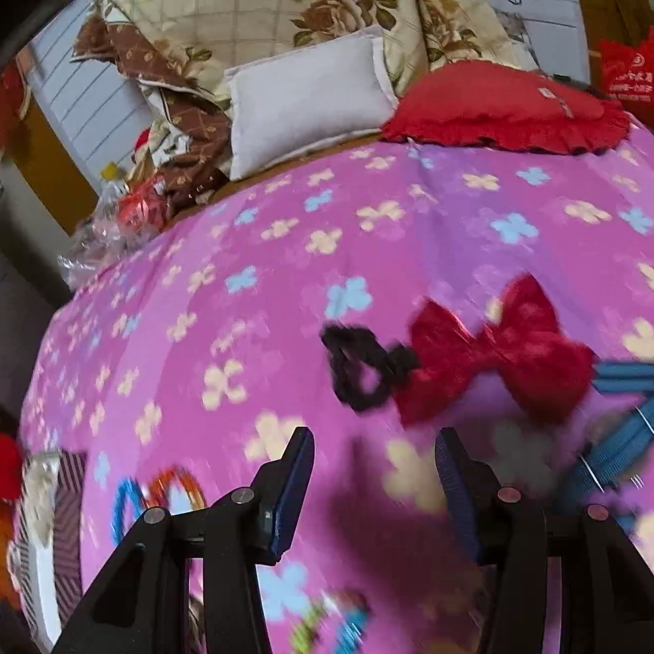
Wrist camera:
Find the distance between the pink bedspread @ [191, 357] and the camera.
24.7 centimeters
Is the width of the black scrunchie above 9 centimeters? Yes or no?
no
Checking: how far is the black scrunchie from my camera right now?
17.7 centimeters
